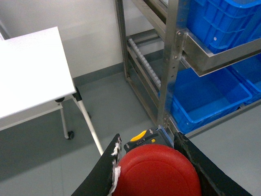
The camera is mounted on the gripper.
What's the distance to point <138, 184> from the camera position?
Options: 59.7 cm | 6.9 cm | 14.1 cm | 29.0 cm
6.9 cm
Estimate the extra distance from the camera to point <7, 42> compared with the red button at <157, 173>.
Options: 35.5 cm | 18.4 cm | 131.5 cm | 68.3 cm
68.3 cm
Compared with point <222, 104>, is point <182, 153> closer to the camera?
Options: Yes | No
Yes
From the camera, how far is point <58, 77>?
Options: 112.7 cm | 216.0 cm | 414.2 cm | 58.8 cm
58.8 cm
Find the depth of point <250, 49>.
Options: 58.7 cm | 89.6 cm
58.7 cm
